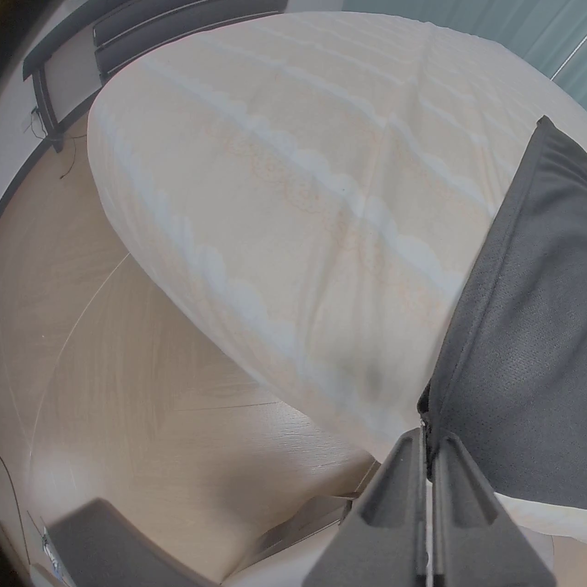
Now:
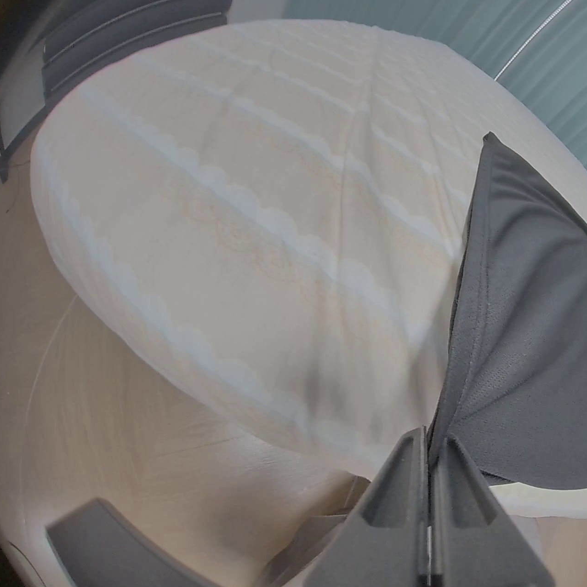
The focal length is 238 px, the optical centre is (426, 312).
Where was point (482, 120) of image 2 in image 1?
[536, 109]
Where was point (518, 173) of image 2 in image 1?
[572, 157]
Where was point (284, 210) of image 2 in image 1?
[320, 152]
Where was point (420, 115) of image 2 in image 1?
[470, 94]
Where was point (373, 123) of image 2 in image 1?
[421, 95]
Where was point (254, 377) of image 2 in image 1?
[258, 300]
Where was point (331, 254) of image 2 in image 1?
[361, 193]
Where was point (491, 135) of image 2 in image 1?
[545, 118]
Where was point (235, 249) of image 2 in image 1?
[266, 180]
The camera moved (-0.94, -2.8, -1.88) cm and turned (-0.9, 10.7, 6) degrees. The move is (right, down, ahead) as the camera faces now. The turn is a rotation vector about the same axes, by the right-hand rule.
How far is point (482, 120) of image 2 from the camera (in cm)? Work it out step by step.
Same point in image 1: (536, 109)
Lens distortion: too large to triangulate
Depth by eye ≈ 36.7 cm
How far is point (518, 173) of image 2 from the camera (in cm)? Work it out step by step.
Same point in image 1: (572, 157)
Lens distortion: too large to triangulate
Depth by eye ≈ 29.3 cm
